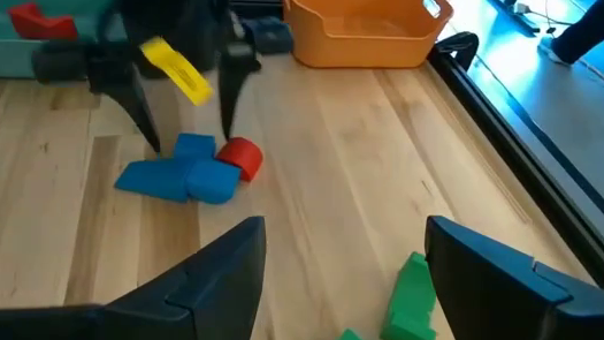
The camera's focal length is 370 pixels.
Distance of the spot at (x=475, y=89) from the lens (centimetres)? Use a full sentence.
Looking through the camera, the spot at (x=475, y=89) is about 45.2 centimetres away.

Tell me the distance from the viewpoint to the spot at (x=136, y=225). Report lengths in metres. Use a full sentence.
From where the picture was taken, the spot at (x=136, y=225) is about 0.290 metres away.

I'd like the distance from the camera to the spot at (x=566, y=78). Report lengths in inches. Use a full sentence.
Looking through the camera, the spot at (x=566, y=78) is about 90.9 inches away.

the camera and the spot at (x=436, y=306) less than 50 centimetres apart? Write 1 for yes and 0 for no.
1

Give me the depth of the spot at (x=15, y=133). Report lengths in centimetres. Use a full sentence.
The spot at (x=15, y=133) is at a depth of 33.4 centimetres.

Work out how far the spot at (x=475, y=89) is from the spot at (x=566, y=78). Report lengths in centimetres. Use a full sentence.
As the crow flies, the spot at (x=475, y=89) to the spot at (x=566, y=78) is 241.9 centimetres.

